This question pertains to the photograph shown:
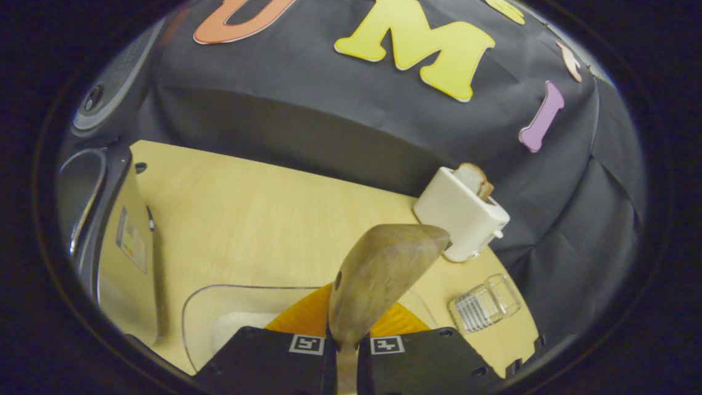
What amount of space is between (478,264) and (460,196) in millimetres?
221

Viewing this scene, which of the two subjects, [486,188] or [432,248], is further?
[486,188]

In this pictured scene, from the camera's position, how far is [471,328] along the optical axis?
0.22 m

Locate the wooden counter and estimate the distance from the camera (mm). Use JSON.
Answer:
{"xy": [251, 219], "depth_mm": 308}

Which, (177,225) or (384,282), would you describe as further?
(177,225)

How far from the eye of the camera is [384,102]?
17.20 inches

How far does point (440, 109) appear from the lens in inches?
17.18

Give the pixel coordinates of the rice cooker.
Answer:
(123,242)

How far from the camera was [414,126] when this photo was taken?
1.541 feet

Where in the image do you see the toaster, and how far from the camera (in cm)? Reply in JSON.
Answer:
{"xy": [457, 215], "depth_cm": 41.4}

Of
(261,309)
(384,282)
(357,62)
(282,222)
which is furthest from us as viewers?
(357,62)

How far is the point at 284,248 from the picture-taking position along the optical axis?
28.4 centimetres

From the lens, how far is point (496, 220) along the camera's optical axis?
0.34 metres

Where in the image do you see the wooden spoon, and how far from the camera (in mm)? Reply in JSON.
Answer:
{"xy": [374, 282], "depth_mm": 67}

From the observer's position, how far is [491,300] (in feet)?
0.74

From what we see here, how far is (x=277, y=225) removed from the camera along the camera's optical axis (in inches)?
12.66

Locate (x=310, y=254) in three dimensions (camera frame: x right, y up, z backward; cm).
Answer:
(-6.2, -9.8, -29.4)

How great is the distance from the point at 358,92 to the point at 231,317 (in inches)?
20.87

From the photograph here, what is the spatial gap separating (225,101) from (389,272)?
0.59 metres

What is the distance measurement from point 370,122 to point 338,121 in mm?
77

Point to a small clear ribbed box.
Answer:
(484,305)

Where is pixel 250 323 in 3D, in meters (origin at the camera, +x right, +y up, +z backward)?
(-0.109, -0.153, -0.157)
